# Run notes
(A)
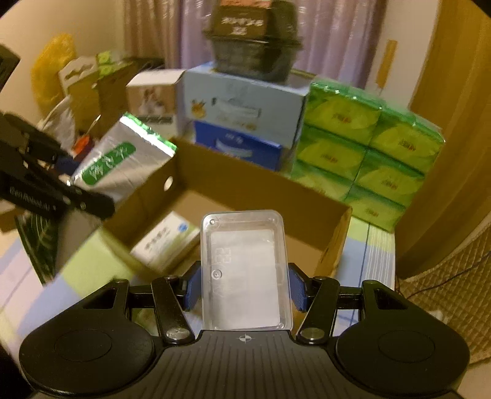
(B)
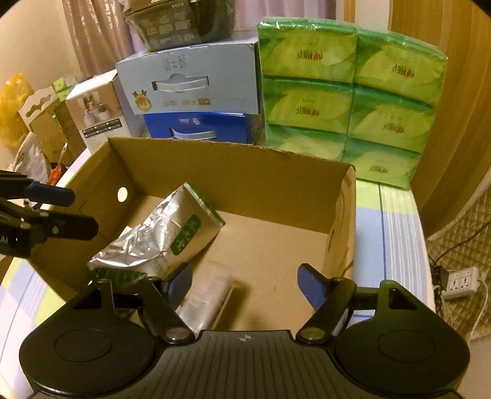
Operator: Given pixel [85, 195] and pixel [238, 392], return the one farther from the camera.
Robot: Pixel [85, 195].
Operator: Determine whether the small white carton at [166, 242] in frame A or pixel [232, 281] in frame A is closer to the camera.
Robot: Pixel [232, 281] in frame A.
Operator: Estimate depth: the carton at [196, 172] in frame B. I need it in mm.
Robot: ~287 mm.
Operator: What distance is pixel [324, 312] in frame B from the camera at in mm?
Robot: ~69 mm.
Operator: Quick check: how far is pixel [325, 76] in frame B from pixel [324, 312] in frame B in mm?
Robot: ~297 mm.
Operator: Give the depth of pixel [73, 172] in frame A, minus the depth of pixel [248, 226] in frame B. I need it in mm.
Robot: -144 mm.
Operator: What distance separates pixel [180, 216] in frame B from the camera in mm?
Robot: ~278 mm.
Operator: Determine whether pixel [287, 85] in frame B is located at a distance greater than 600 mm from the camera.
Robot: No.
